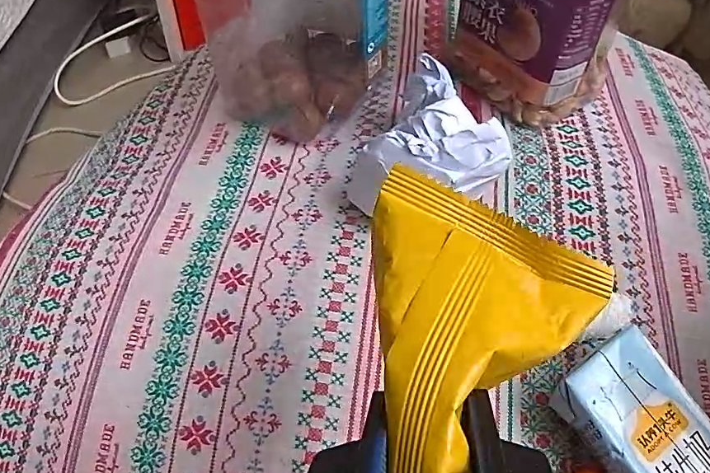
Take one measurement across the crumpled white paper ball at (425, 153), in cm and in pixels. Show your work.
Real span: about 5.8 cm
Opposite edges: (389, 130), (483, 191)
Span in pixels = sqrt((483 - 389)^2 + (191 - 130)^2) = 112 px
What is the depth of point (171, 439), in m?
0.211
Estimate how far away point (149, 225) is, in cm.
27.4
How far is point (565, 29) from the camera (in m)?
0.262
